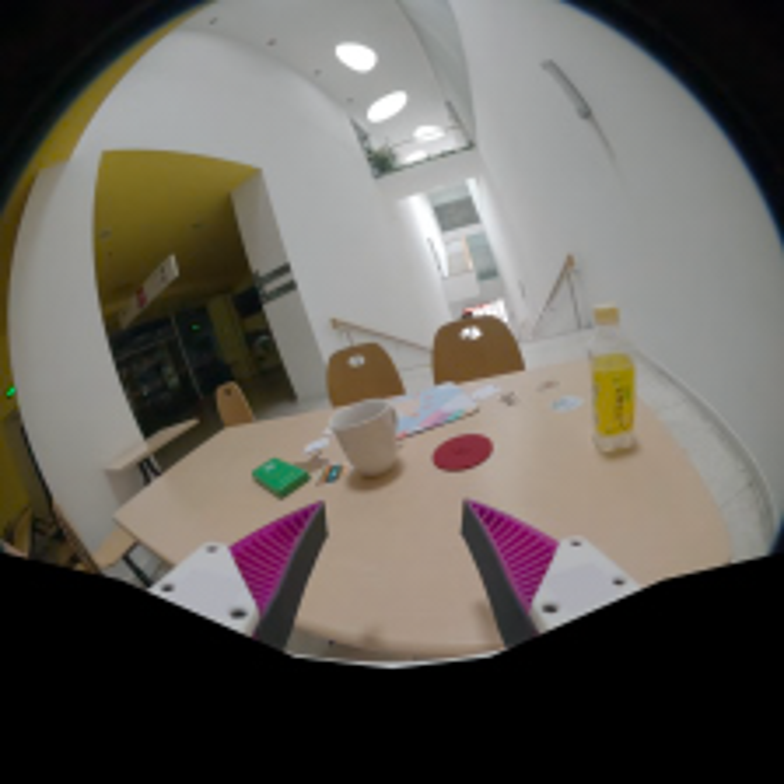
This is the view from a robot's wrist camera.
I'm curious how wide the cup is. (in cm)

8 centimetres

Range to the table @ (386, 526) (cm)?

34 centimetres

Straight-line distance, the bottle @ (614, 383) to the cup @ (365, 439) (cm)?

32 centimetres

